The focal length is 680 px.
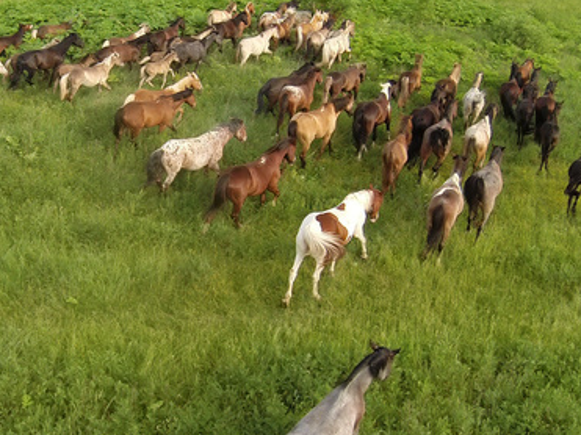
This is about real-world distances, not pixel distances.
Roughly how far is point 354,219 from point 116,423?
4196 mm

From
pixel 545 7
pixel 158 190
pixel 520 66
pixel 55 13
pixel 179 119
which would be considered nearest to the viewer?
pixel 158 190

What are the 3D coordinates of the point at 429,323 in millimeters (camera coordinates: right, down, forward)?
(1469, 1184, 7950)

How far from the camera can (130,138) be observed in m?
12.1

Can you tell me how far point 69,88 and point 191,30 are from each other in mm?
6171

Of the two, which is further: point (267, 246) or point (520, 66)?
point (520, 66)

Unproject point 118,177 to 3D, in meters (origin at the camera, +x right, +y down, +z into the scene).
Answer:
(-2.87, -0.66, 10.90)

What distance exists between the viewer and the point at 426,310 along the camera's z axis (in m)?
8.24

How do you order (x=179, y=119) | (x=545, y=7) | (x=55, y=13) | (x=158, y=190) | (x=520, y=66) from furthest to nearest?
(x=545, y=7), (x=55, y=13), (x=520, y=66), (x=179, y=119), (x=158, y=190)

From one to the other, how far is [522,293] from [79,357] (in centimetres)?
556

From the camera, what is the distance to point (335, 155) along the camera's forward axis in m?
12.6

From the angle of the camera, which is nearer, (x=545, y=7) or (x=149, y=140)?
(x=149, y=140)

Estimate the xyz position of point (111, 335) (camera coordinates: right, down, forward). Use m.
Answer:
(-1.91, 1.25, 6.95)

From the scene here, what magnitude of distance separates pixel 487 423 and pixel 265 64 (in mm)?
11984

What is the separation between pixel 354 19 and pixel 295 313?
1552cm

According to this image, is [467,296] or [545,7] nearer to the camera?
[467,296]

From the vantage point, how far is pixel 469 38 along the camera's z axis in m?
20.8

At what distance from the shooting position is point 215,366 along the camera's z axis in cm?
679

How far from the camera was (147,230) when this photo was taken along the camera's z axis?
9.46m

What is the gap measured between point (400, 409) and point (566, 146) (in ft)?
29.4

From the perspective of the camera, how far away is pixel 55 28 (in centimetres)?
1834

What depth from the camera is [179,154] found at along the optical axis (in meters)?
10.4

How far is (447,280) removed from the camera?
898cm
